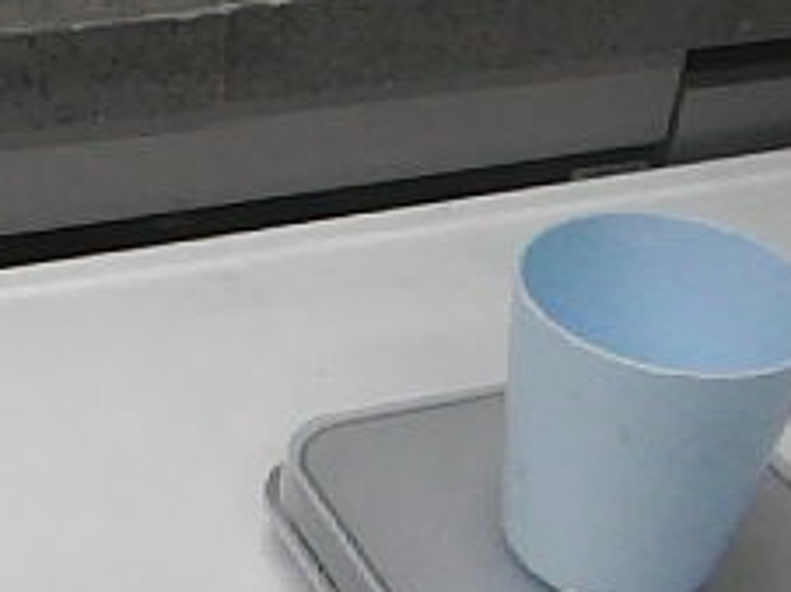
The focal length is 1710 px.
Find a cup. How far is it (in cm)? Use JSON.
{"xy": [666, 334], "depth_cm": 45.8}
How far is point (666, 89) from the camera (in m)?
0.723
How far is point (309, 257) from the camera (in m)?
0.661
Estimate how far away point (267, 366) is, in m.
0.596
